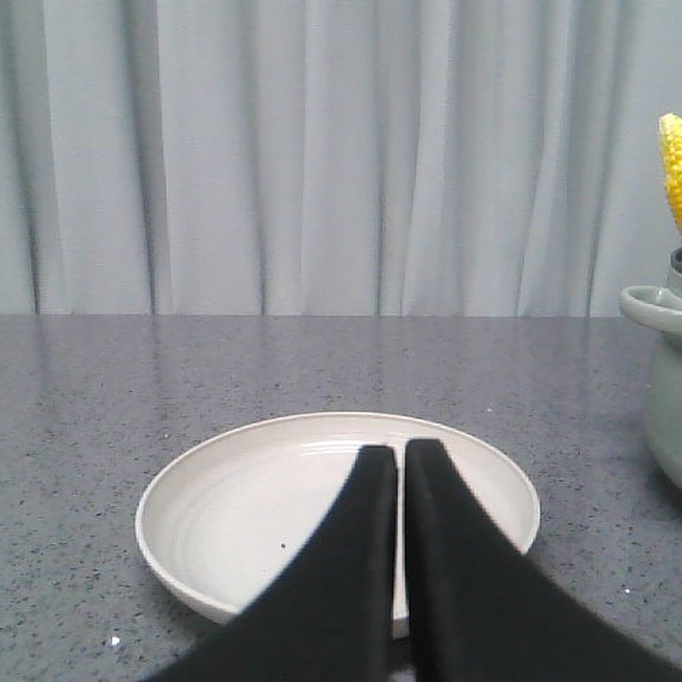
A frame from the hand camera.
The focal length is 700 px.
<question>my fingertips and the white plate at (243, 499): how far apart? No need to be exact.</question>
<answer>The white plate at (243, 499) is 28 centimeters away.</answer>
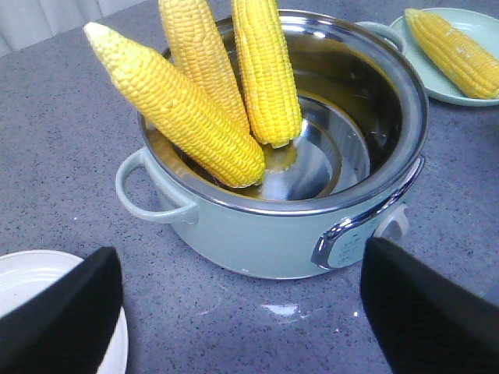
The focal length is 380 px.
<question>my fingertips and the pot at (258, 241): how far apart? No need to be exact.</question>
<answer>The pot at (258, 241) is 17 centimeters away.</answer>
